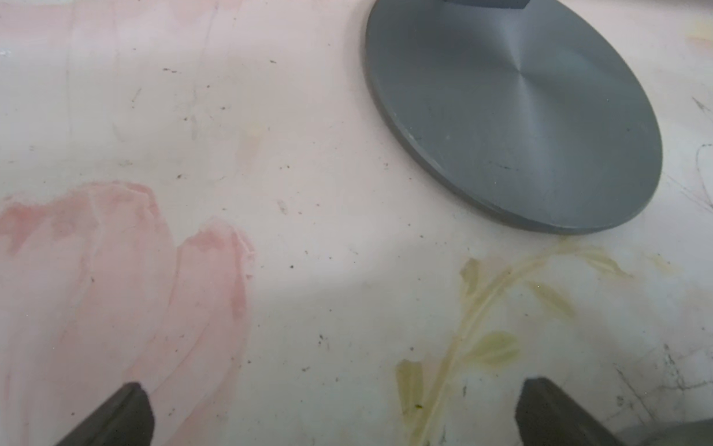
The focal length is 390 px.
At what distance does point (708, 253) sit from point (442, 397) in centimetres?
19.2

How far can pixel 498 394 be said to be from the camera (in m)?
0.172

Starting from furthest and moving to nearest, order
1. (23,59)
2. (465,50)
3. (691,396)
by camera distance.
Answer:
(465,50), (691,396), (23,59)

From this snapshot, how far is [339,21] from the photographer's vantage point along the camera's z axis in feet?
0.780

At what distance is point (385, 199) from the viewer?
0.637 ft

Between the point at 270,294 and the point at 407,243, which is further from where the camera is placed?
the point at 407,243

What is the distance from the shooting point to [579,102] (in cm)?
24.6

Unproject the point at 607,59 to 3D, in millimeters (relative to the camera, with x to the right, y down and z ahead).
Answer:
(174, -107, 271)

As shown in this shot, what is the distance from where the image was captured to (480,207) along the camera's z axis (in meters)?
0.209

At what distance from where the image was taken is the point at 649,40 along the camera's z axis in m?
0.325

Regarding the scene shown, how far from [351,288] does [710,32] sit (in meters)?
0.421

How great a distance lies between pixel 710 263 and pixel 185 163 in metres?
0.290

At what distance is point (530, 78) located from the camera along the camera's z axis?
24.3 centimetres

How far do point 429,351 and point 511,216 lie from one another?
3.03 inches

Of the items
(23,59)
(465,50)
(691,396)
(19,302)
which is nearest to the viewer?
(19,302)

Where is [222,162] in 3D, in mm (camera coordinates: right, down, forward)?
(-63, -27, 178)

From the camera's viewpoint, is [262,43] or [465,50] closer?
[262,43]

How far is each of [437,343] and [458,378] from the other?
14 mm

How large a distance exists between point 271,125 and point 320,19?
87 mm

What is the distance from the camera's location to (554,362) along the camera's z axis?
184 millimetres

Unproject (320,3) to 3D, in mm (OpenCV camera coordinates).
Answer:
(-23, -133, 240)

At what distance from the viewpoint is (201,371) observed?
14.4 centimetres
